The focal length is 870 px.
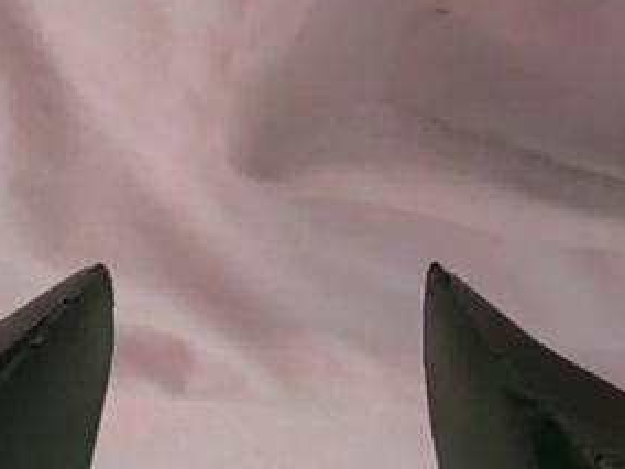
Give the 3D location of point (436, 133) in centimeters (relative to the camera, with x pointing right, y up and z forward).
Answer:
(2.6, 2.1, 17.9)

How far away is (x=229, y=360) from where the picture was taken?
0.740 feet

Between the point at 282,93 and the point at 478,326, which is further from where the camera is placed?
the point at 282,93

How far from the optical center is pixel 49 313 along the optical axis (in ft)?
0.388

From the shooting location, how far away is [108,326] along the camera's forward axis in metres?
0.146

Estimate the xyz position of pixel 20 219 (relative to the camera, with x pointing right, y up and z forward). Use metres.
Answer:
(-0.070, 0.004, 0.205)

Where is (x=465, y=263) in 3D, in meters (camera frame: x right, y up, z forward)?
(0.035, -0.006, 0.198)

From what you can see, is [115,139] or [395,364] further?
[395,364]

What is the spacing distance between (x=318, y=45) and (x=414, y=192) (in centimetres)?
4.0

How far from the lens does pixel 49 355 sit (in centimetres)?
11.1

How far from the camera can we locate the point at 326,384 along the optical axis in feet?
0.746

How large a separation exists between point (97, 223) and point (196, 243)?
0.078 feet

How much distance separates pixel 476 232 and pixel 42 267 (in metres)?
0.105

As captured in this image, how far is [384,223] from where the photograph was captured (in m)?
0.194

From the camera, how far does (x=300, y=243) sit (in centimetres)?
20.0

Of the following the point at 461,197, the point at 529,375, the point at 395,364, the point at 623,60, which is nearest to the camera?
the point at 529,375

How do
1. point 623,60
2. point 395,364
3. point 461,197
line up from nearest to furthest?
point 623,60
point 461,197
point 395,364

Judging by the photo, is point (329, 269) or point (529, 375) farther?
point (329, 269)

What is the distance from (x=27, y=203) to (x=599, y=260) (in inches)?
5.18

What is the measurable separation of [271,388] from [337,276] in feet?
0.141

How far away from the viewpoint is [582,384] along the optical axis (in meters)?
0.095

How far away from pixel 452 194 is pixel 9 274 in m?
0.111

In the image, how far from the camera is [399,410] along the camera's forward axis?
0.230 m
